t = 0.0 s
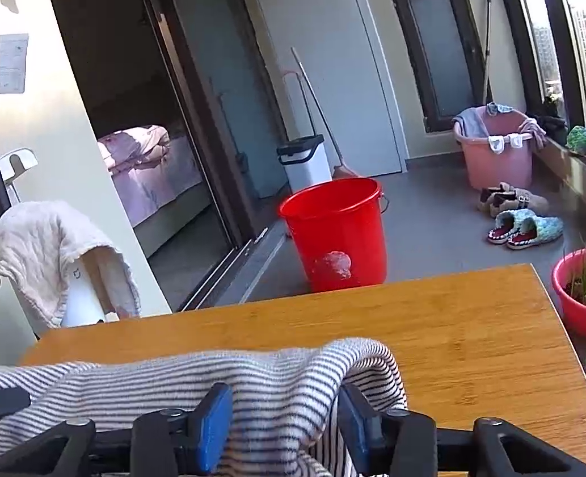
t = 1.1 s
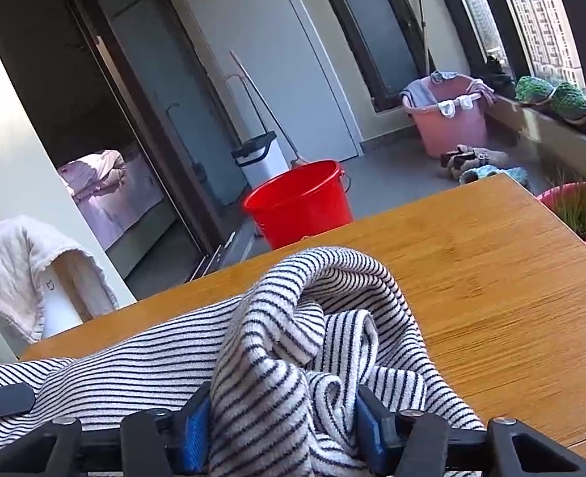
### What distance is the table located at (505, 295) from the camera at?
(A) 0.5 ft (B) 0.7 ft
B

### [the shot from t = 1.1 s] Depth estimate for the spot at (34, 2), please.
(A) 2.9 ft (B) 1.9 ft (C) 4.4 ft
C

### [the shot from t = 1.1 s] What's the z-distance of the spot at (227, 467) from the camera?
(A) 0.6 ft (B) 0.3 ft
B

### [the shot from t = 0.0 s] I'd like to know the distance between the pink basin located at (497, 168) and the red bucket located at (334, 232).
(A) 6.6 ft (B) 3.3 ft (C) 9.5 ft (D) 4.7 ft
B

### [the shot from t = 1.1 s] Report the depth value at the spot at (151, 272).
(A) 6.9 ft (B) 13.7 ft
A

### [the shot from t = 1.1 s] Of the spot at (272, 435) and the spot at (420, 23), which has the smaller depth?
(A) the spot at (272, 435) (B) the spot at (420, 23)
A

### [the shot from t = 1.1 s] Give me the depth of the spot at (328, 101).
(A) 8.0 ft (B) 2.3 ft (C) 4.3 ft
A

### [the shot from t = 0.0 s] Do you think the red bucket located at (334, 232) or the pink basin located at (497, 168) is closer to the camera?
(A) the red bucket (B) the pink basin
A

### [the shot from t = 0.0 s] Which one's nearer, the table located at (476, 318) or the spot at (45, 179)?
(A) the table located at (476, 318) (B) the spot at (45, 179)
A

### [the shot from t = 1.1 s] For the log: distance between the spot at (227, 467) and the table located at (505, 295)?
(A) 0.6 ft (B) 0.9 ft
A

